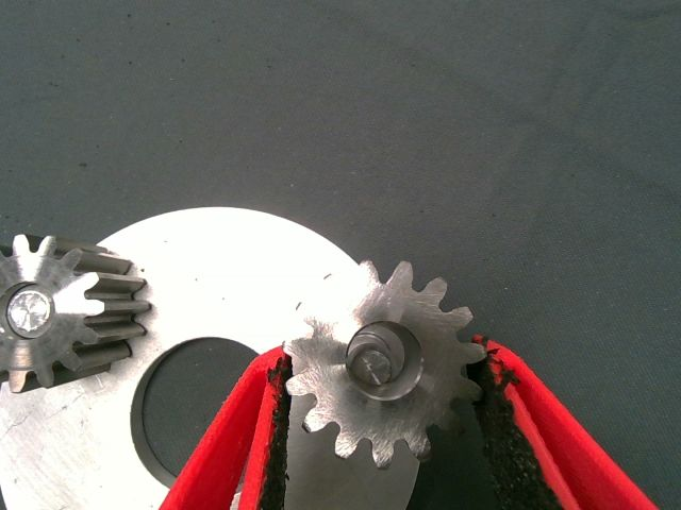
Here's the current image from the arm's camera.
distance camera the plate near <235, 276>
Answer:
Roughly 135 millimetres.
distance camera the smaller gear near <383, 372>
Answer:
Roughly 81 millimetres.
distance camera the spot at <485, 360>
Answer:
Roughly 84 millimetres.
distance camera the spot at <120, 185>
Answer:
Roughly 147 millimetres.
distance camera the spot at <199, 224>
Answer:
Roughly 138 millimetres.
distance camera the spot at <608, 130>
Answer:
Roughly 151 millimetres.
